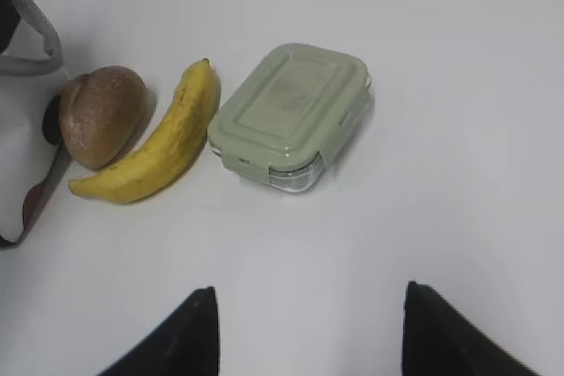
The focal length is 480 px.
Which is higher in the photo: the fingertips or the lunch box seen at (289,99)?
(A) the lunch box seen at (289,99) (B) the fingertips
(A) the lunch box seen at (289,99)

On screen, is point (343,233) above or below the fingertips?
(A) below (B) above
(B) above

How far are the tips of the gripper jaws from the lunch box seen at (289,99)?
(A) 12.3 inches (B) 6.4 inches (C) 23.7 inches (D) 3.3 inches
(A) 12.3 inches

